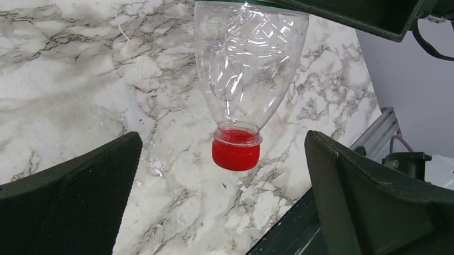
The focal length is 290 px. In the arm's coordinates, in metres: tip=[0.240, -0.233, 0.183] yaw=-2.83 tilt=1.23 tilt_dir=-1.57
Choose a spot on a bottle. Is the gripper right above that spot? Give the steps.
Bottle: at (250, 32)
Spot straight below the gripper: (111, 153)
Error right in the image ≈ 0.005 m
Error up in the image ≈ 0.054 m
Image right, in the arm's axes = (cos(yaw), sin(yaw)) = (cos(-2.83), sin(-2.83)) = (-0.952, -0.307)
Image up, in the arm's axes = (-sin(yaw), cos(yaw)) = (0.307, -0.952)
Move = error right * image right + error up * image up = 0.005 * (-0.952, -0.307) + 0.054 * (0.307, -0.952) = (0.012, -0.053) m
New position = tip + move = (0.240, -0.233) + (0.012, -0.053) = (0.252, -0.286) m
Distance to move = sqrt(0.012^2 + (-0.053)^2) = 0.054 m
Lined up (within 0.02 m)? 0.054 >= 0.02, so no
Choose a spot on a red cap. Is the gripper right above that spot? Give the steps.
Red cap: at (236, 147)
Spot straight below the gripper: (111, 153)
Error right in the image ≈ 0.022 m
Error up in the image ≈ -0.003 m
Image right, in the arm's axes = (cos(yaw), sin(yaw)) = (cos(-2.83), sin(-2.83)) = (-0.952, -0.307)
Image up, in the arm's axes = (-sin(yaw), cos(yaw)) = (0.307, -0.952)
Move = error right * image right + error up * image up = 0.022 * (-0.952, -0.307) + (-0.003) * (0.307, -0.952) = (-0.022, -0.004) m
New position = tip + move = (0.240, -0.233) + (-0.022, -0.004) = (0.218, -0.237) m
Distance to move = sqrt((-0.022)^2 + (-0.004)^2) = 0.022 m
Lined up (within 0.02 m)? 0.022 >= 0.02, so no
